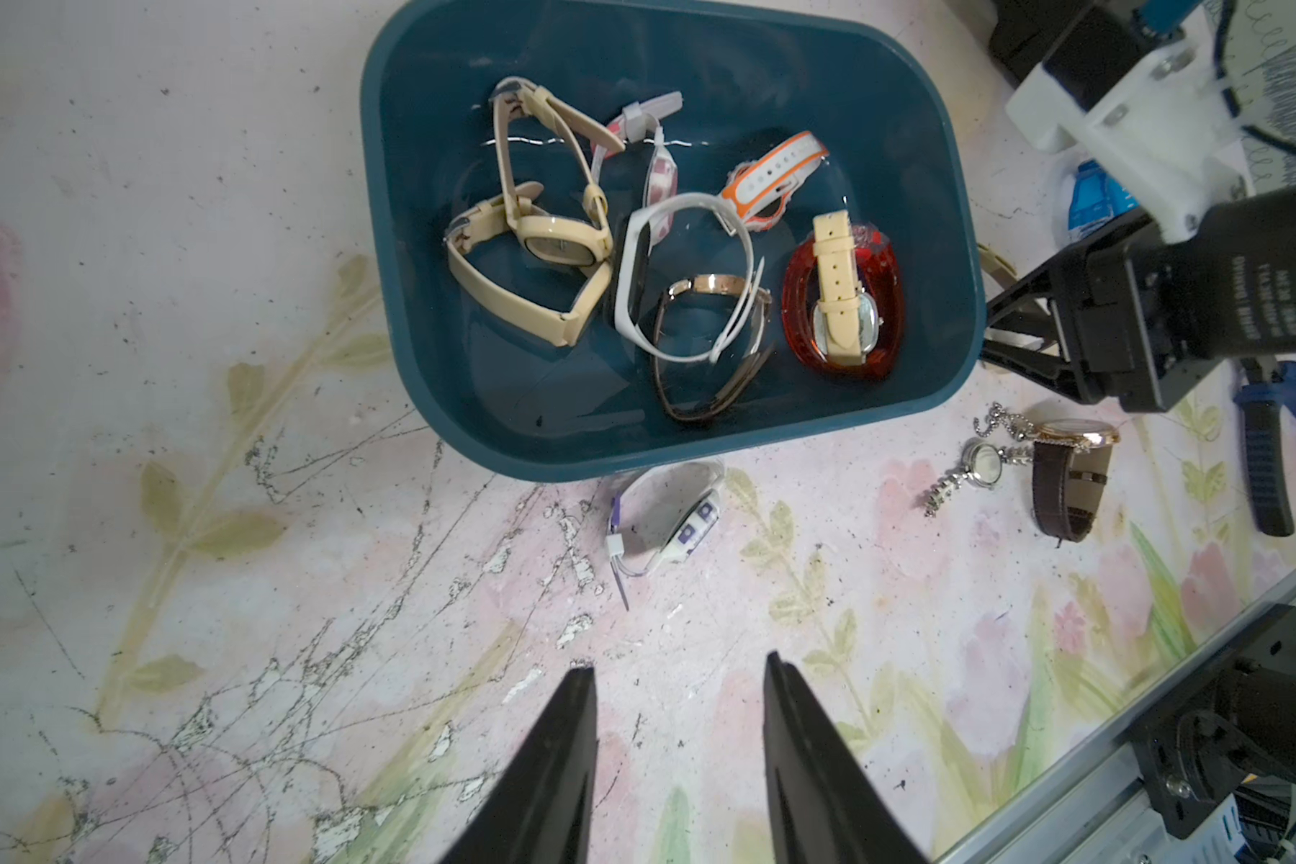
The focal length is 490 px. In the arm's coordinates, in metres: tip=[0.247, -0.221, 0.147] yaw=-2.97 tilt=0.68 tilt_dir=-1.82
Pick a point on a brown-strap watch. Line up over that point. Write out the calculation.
Brown-strap watch: at (1067, 480)
Going straight down, the gripper lands at: (589, 580)
Gap right in the image ≈ 0.277 m
Gap up in the image ≈ 0.043 m
Image right, in the arm's axes = (cos(yaw), sin(yaw)) = (cos(-2.97), sin(-2.97)) = (-0.985, -0.171)
Image up, in the arm's axes = (-sin(yaw), cos(yaw)) = (0.171, -0.985)
Move = gap right * image right + gap up * image up = 0.277 * (-0.985, -0.171) + 0.043 * (0.171, -0.985) = (-0.265, -0.090) m
Goal = tip + move = (0.247, -0.221) + (-0.265, -0.090) = (-0.018, -0.311) m
Length of the move = sqrt((-0.265)^2 + (-0.090)^2) = 0.280 m
Lined up before moving (within 0.02 m)? 0.280 >= 0.02, so no
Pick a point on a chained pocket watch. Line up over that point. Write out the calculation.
Chained pocket watch: at (981, 466)
Going straight down, the gripper lands at: (589, 580)
Gap right in the image ≈ 0.232 m
Gap up in the image ≈ 0.052 m
Image right, in the arm's axes = (cos(yaw), sin(yaw)) = (cos(-2.97), sin(-2.97)) = (-0.985, -0.171)
Image up, in the arm's axes = (-sin(yaw), cos(yaw)) = (0.171, -0.985)
Move = gap right * image right + gap up * image up = 0.232 * (-0.985, -0.171) + 0.052 * (0.171, -0.985) = (-0.220, -0.091) m
Goal = tip + move = (0.247, -0.221) + (-0.220, -0.091) = (0.027, -0.312) m
Length of the move = sqrt((-0.220)^2 + (-0.091)^2) = 0.238 m
Lined up before moving (within 0.02 m)? 0.238 >= 0.02, so no
